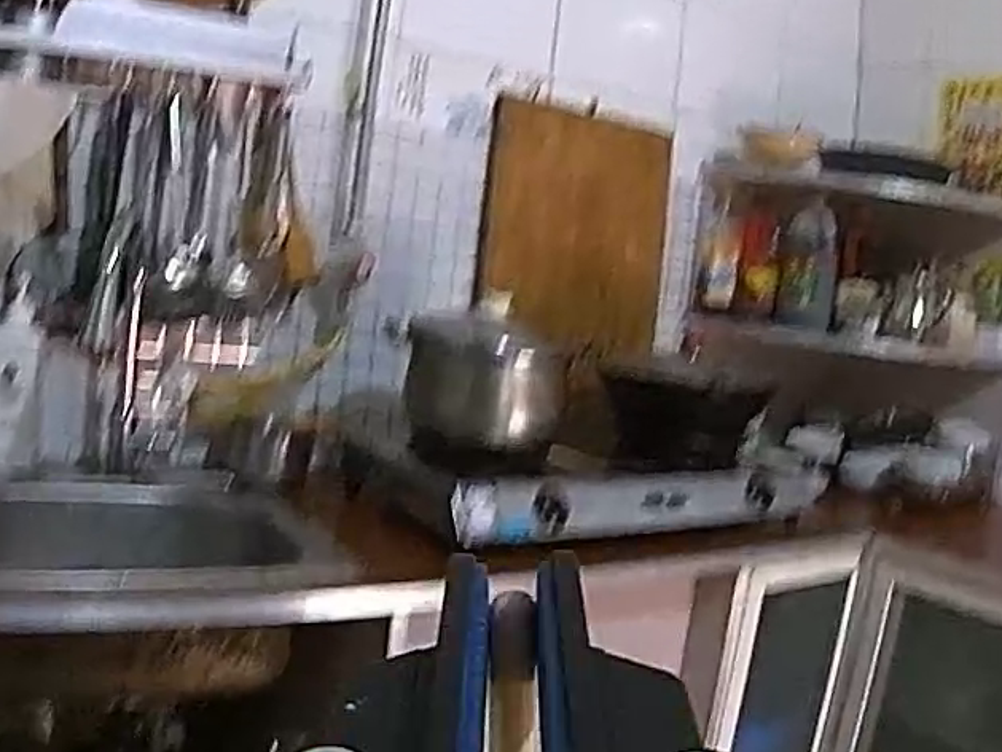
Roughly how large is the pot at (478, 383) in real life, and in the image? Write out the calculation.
Actual span: about 23.1 cm
Edges: (405, 376), (566, 376)
Span in the image = 566 - 405 = 161 px
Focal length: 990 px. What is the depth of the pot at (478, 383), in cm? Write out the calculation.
Depth = focal length * actual span / span in the image = 990 * 23.1 / 161 = 142.0 cm
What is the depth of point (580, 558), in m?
1.291
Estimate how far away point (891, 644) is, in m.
1.566
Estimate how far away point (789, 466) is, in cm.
181.9
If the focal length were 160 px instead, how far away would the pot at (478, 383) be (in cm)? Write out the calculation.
Depth = focal length * actual span / span in the image = 160 * 23.1 / 161 = 23.0 cm
